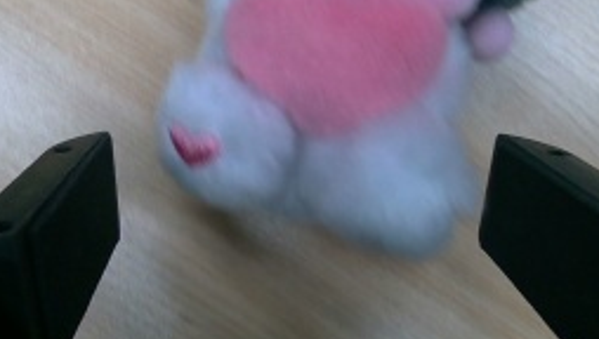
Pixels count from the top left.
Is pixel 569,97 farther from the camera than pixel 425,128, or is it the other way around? pixel 569,97
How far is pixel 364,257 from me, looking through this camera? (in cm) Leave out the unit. 12.6
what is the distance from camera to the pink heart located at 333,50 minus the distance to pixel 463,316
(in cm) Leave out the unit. -6.0
